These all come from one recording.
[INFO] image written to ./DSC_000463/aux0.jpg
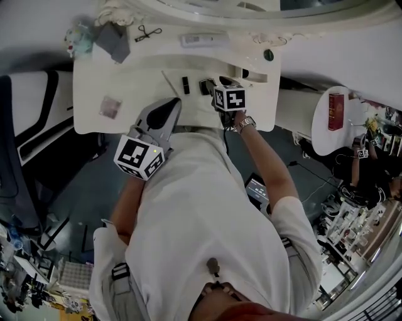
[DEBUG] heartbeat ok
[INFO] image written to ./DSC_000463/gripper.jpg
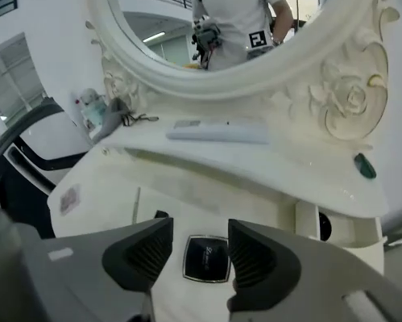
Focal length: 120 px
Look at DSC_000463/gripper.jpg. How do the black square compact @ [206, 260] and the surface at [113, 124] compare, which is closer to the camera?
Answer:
black square compact @ [206, 260]
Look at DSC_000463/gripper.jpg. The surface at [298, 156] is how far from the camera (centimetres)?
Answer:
15.7
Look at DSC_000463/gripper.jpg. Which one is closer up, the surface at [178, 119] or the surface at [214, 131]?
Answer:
surface at [214, 131]
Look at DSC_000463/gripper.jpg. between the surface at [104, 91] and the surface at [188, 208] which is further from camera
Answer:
surface at [104, 91]
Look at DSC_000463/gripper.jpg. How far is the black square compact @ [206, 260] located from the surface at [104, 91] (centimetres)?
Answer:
53.7
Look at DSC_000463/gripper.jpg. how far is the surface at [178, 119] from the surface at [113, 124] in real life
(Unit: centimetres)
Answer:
19.1
